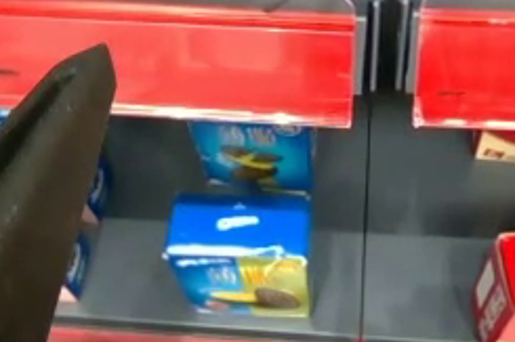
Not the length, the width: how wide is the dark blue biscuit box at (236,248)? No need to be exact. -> The dark blue biscuit box at (236,248) is roughly 10 cm across.
